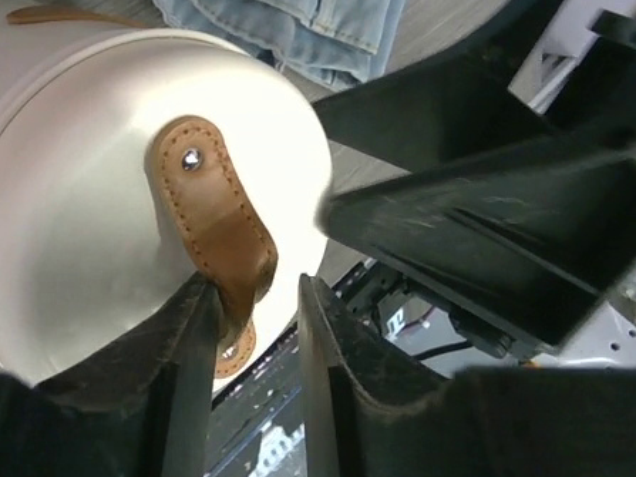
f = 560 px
Swinging the camera left or right would put the round white lid closer to the centre of view. Which is it? Format: JSON

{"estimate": "left"}

To keep the round white lid in the shot while discarding one half, left or right, which half goes? Format: JSON

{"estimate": "right"}

